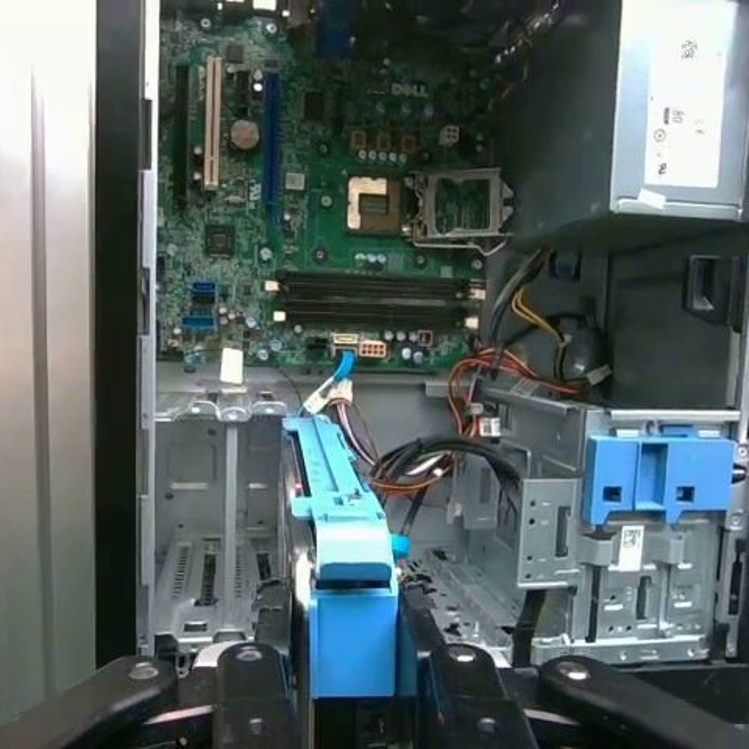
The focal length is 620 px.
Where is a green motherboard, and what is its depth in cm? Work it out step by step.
Location: (336, 202)
Endpoints: (330, 360), (336, 60)
Size in pixels = √((336 - 330)² + (360 - 60)²) = 300 px
True size ≈ 21.7 cm
Depth = focal length · true size / size in pixels = 620 · 21.7 / 300 = 44.8 cm
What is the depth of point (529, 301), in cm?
49.0
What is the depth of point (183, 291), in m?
0.44
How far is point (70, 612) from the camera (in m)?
0.47
